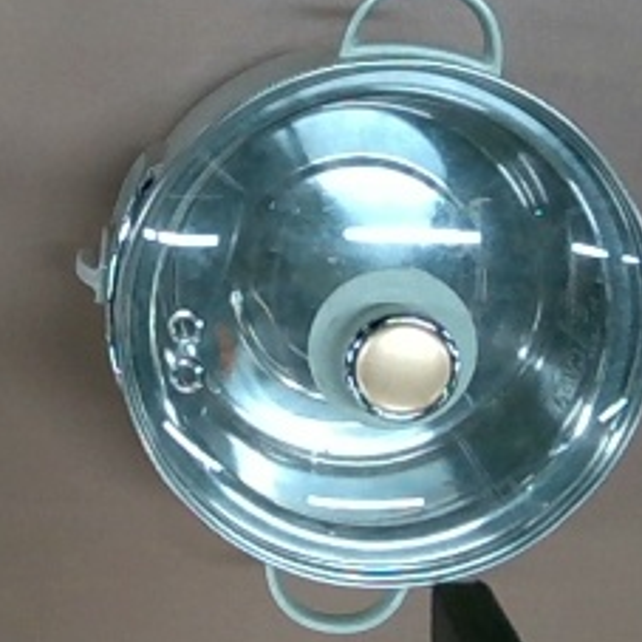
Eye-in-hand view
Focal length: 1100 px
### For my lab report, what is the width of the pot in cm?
23.6 cm

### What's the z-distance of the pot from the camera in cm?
45.0 cm

